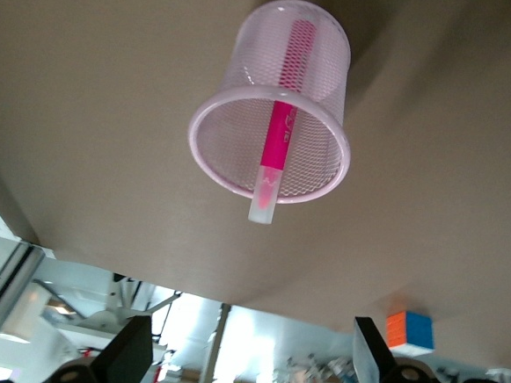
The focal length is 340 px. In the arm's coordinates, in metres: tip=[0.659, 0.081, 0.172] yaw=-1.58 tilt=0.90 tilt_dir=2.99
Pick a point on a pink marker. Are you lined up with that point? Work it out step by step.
Pink marker: pixel (281, 133)
Where the gripper would land if lowered vertically: (282, 186)
Error right in the image ≈ -0.005 m
Error up in the image ≈ 0.021 m
Image right, in the arm's axes = (cos(yaw), sin(yaw)) = (cos(-1.58), sin(-1.58)) = (-0.009, -1.000)
Image up, in the arm's axes = (-sin(yaw), cos(yaw)) = (1.000, -0.009)
Move = error right × image right + error up × image up = -0.005 × (-0.009, -1.000) + 0.021 × (1.000, -0.009) = (0.021, 0.005) m
New position = tip + move = (0.659, 0.081) + (0.021, 0.005) = (0.680, 0.086) m
Length of the move = √(0.021² + 0.005²) = 0.022 m
Lined up (within 0.02 m)? 0.022 ≥ 0.02, so no
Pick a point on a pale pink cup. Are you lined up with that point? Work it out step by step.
Pale pink cup: pixel (312, 86)
Where the gripper would land if lowered vertically: (282, 186)
Error right in the image ≈ 0.012 m
Error up in the image ≈ 0.065 m
Image right, in the arm's axes = (cos(yaw), sin(yaw)) = (cos(-1.58), sin(-1.58)) = (-0.009, -1.000)
Image up, in the arm's axes = (-sin(yaw), cos(yaw)) = (1.000, -0.009)
Move = error right × image right + error up × image up = 0.012 × (-0.009, -1.000) + 0.065 × (1.000, -0.009) = (0.065, -0.013) m
New position = tip + move = (0.659, 0.081) + (0.065, -0.013) = (0.724, 0.068) m
Length of the move = √(0.065² + (-0.013)²) = 0.066 m
Lined up (within 0.02 m)? 0.066 ≥ 0.02, so no
